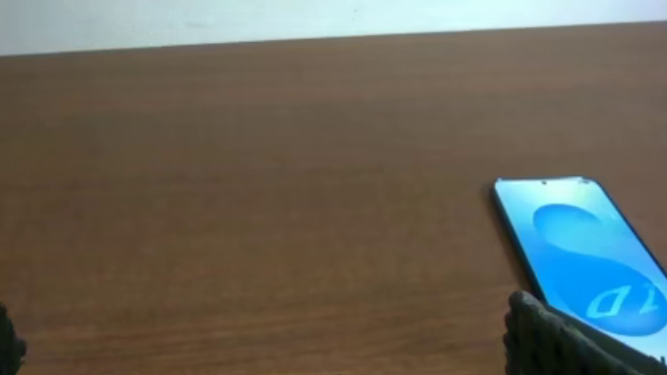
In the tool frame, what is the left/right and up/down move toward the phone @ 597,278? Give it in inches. right by 8in; down by 5in
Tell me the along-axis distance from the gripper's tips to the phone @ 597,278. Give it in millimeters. 165mm
